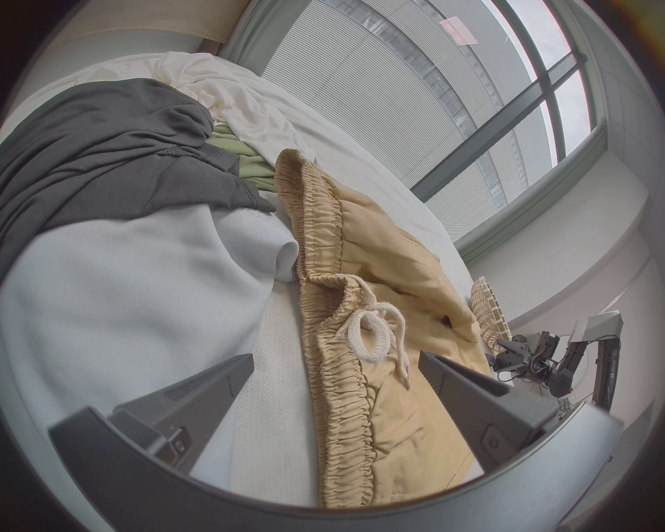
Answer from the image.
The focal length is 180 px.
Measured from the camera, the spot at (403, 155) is 110.5 centimetres away.
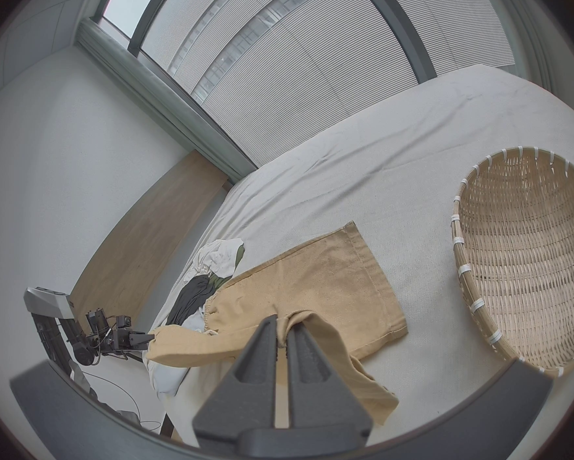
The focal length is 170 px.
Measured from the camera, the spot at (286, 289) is 34.8 centimetres away.
